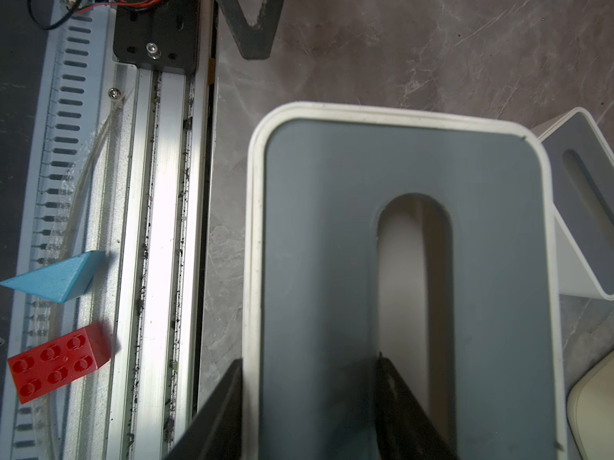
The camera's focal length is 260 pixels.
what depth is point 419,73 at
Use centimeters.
32.3 centimeters
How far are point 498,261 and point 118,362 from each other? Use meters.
0.283 meters
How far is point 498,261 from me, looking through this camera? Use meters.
0.102 meters
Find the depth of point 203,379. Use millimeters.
238 millimeters
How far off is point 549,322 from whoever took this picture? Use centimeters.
10.3 centimeters
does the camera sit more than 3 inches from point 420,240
Yep
